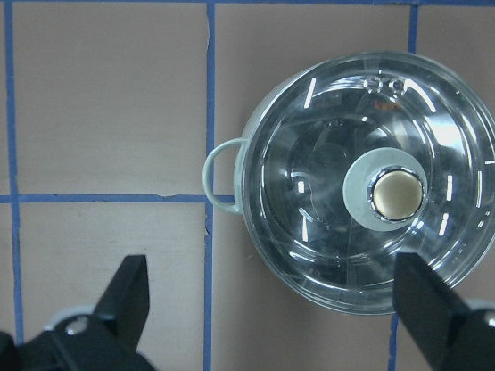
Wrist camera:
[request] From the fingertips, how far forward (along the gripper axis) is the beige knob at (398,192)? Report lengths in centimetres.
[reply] 15.5
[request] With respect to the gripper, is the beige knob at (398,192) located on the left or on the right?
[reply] right
